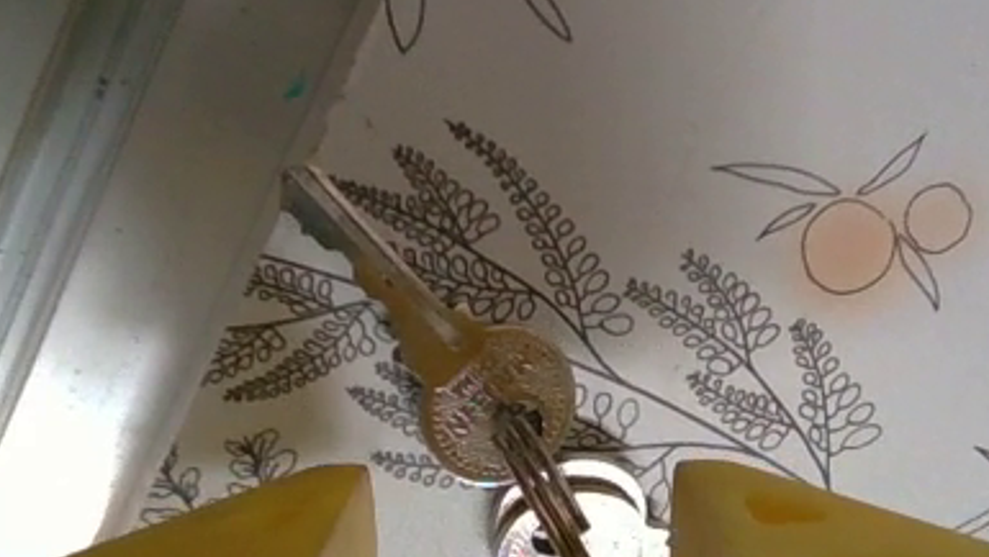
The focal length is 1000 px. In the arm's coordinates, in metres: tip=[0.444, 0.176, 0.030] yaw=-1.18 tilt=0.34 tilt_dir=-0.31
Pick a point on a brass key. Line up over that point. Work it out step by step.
Brass key: pixel (409, 319)
Going straight down, the gripper lands at: (509, 466)
Gap right in the picture ≈ -0.010 m
Gap up in the picture ≈ 0.016 m
Picture right, in the arm's axes = (cos(yaw), sin(yaw)) = (cos(-1.18), sin(-1.18)) = (0.381, -0.925)
Picture up, in the arm's axes = (-sin(yaw), cos(yaw)) = (0.925, 0.381)
Move = gap right × picture right + gap up × picture up = -0.010 × (0.381, -0.925) + 0.016 × (0.925, 0.381) = (0.011, 0.015) m
Target = tip + move = (0.444, 0.176) + (0.011, 0.015) = (0.455, 0.191) m
Length of the move = √(0.011² + 0.015²) = 0.019 m
Already lined up (within 0.02 m)? 0.019 < 0.02, so yes
